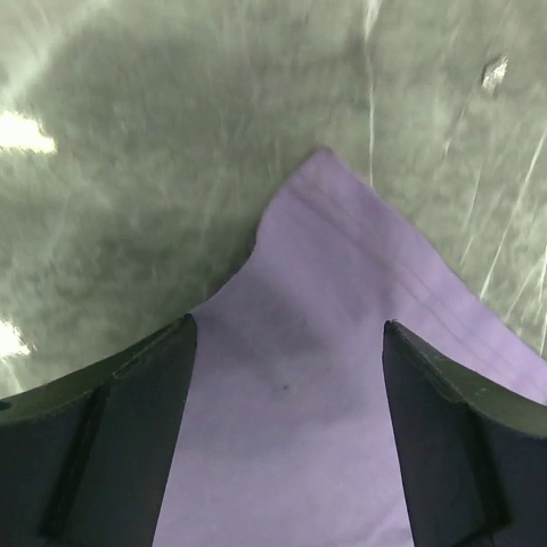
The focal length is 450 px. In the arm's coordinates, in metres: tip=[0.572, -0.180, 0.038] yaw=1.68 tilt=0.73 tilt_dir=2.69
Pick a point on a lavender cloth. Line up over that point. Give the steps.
Lavender cloth: at (285, 462)
Where the gripper would land: (268, 312)
Gap right in the picture ≈ 0.007 m
Gap up in the picture ≈ -0.069 m
Picture right, in the arm's axes = (cos(yaw), sin(yaw)) = (cos(1.68), sin(1.68)) = (-0.109, 0.994)
Picture up, in the arm's axes = (-sin(yaw), cos(yaw)) = (-0.994, -0.109)
Move = gap right · picture right + gap up · picture up = 0.007 · (-0.109, 0.994) + (-0.069) · (-0.994, -0.109) = (0.068, 0.014) m
Goal = tip + move = (0.572, -0.180) + (0.068, 0.014) = (0.640, -0.166) m
Distance to move = √(0.068² + 0.014²) = 0.069 m
Lined up before moving (within 0.02 m)? 0.069 ≥ 0.02, so no
